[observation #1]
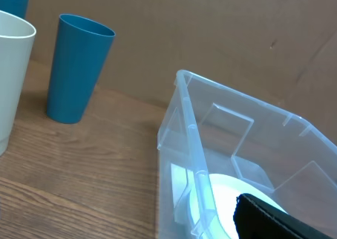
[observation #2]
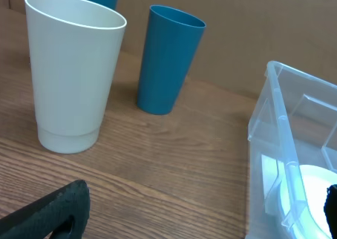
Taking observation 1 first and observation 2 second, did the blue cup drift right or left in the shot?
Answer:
right
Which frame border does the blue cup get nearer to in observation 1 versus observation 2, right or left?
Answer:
left
